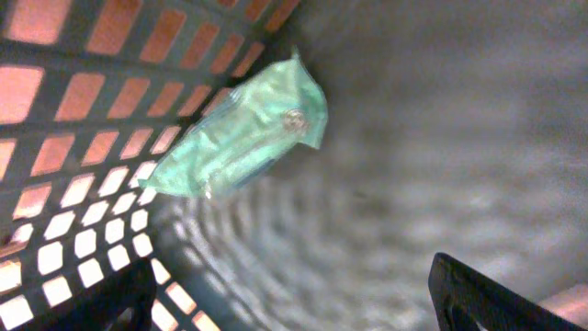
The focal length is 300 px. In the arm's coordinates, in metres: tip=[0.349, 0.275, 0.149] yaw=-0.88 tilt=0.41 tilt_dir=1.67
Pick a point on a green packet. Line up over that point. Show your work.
Green packet: pixel (268, 118)
Where the gripper would land: (353, 176)
Error right in the image ~ -0.043 m
Error up in the image ~ 0.042 m
Image right, in the arm's axes = (cos(yaw), sin(yaw)) = (cos(-0.88), sin(-0.88)) = (0.637, -0.771)
Image up, in the arm's axes = (-sin(yaw), cos(yaw)) = (0.771, 0.637)
Move = error right * image right + error up * image up = -0.043 * (0.637, -0.771) + 0.042 * (0.771, 0.637) = (0.005, 0.060) m
Goal = tip + move = (0.349, 0.275) + (0.005, 0.060) = (0.354, 0.335) m
Distance to move = sqrt(0.005**2 + 0.060**2) = 0.060 m
Lined up before moving (within 0.02 m)? 0.060 >= 0.02, so no
